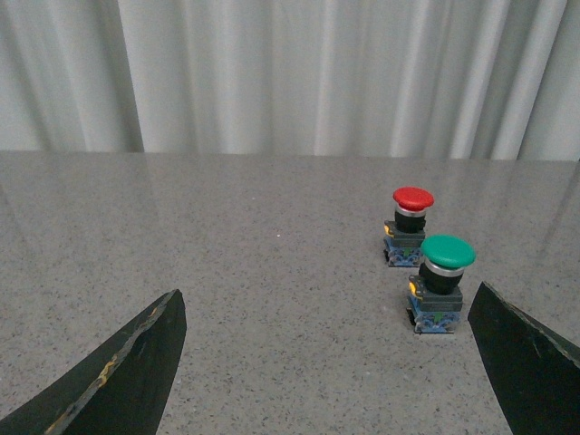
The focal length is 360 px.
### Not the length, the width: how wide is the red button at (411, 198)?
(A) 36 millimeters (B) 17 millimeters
(A)

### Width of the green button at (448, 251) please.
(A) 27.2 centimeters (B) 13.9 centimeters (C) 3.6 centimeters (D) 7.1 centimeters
(C)

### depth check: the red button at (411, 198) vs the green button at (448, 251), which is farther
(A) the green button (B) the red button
(B)

